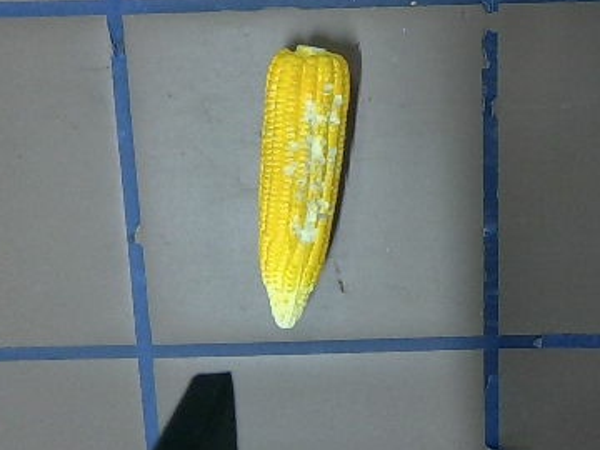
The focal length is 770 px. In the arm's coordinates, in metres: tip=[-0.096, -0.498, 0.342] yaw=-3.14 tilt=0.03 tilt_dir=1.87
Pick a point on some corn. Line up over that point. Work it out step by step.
Corn: at (305, 109)
Spot straight below the gripper: (422, 122)
Offset right in the image ≈ -0.071 m
Offset up in the image ≈ 0.016 m
Image right, in the arm's axes = (cos(yaw), sin(yaw)) = (cos(-3.14), sin(-3.14)) = (-1.000, -0.002)
Image up, in the arm's axes = (-sin(yaw), cos(yaw)) = (0.002, -1.000)
Move = offset right × image right + offset up × image up = -0.071 × (-1.000, -0.002) + 0.016 × (0.002, -1.000) = (0.071, -0.016) m
New position = tip + move = (-0.096, -0.498) + (0.071, -0.016) = (-0.025, -0.514) m
Length of the move = √(0.071² + (-0.016)²) = 0.073 m
Lined up before the move (within 0.02 m)? 0.073 ≥ 0.02, so no
